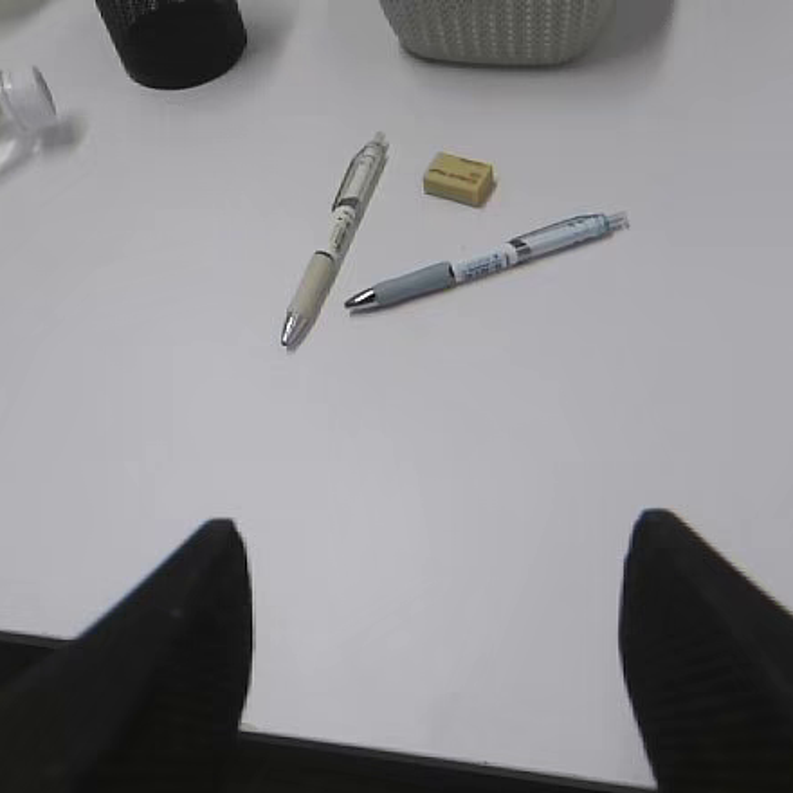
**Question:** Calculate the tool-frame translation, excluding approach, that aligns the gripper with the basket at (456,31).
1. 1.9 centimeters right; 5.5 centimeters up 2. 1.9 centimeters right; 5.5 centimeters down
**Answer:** 1. 1.9 centimeters right; 5.5 centimeters up

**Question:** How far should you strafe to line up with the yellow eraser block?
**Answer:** 1.6 centimeters right

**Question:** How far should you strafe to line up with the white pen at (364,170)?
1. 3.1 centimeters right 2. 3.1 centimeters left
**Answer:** 2. 3.1 centimeters left

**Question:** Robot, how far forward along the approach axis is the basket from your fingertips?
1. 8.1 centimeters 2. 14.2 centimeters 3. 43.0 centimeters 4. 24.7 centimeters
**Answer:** 3. 43.0 centimeters

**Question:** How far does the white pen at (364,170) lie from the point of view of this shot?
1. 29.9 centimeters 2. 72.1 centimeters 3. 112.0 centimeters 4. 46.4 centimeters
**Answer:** 4. 46.4 centimeters

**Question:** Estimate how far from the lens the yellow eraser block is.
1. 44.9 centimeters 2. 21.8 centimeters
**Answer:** 1. 44.9 centimeters

